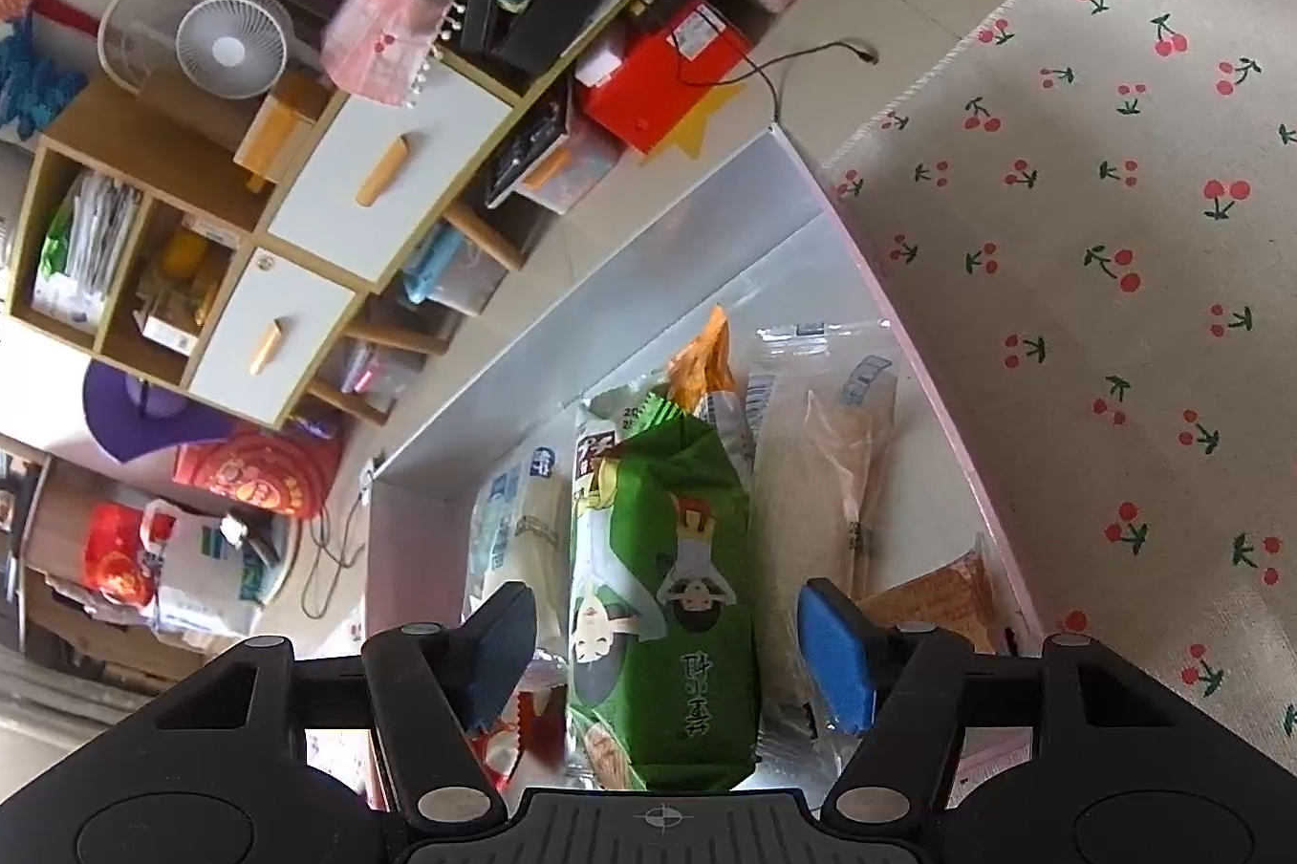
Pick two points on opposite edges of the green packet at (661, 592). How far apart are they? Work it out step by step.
True span ≈ 4.5 cm
Endpoints: (573, 592), (751, 592)
Span in pixels = 751 − 573 = 178 px
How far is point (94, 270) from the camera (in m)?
0.830
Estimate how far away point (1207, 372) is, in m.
0.139
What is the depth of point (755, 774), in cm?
17.3
